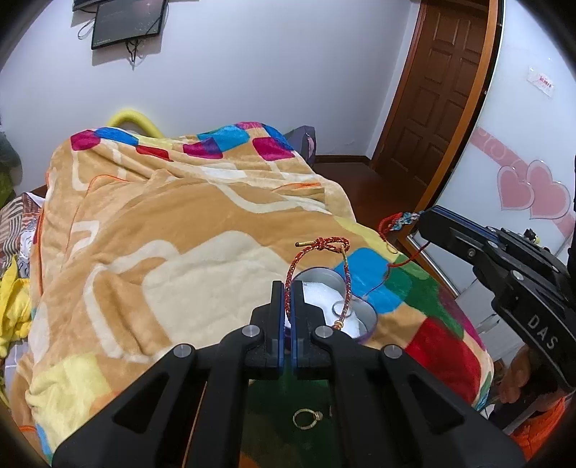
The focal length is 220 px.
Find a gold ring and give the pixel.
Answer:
(305, 418)

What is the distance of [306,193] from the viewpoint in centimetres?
48.7

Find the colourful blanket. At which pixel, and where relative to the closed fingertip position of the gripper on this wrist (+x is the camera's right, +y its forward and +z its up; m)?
(179,234), offset (-0.137, 0.126, 0.032)

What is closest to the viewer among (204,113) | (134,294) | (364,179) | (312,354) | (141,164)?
(312,354)

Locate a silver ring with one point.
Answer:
[339, 307]

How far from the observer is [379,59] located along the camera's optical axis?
130.6 centimetres

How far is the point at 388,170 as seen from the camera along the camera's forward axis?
1877mm

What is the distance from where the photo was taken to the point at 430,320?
0.747ft

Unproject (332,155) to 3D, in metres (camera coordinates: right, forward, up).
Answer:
(0.396, 1.886, 0.690)

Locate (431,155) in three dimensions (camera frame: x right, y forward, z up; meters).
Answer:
(1.151, 1.431, 0.613)

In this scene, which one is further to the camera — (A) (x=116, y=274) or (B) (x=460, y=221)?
(A) (x=116, y=274)

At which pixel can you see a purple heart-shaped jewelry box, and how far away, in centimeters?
(367,316), 19.9 centimeters

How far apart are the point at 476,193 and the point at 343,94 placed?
1223mm

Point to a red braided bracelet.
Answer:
(319,245)

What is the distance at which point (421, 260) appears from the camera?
3.713 feet

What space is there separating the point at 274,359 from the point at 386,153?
2.151m

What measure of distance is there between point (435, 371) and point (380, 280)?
0.145 meters

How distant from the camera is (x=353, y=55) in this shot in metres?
1.213

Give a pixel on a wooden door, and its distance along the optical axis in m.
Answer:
(438, 89), 1.166 m

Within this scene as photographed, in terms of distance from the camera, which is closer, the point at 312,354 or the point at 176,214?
the point at 312,354

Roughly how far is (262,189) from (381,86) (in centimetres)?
187.7

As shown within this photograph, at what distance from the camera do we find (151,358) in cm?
14.9

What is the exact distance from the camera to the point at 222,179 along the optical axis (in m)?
0.509
